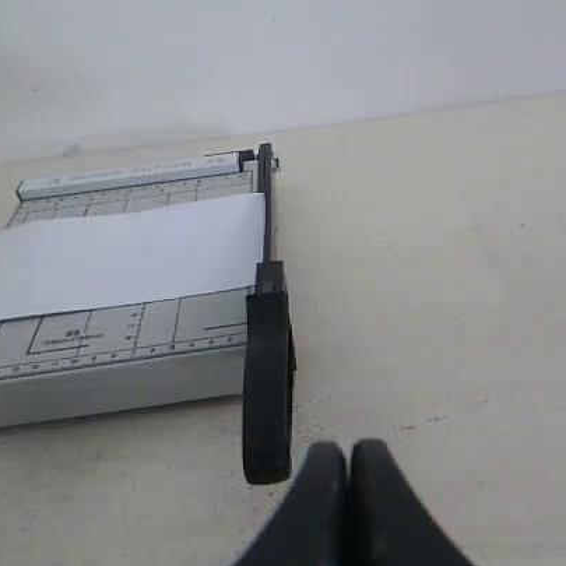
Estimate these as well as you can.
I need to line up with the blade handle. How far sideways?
left by 3.2 centimeters
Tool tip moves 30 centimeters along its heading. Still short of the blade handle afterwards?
no
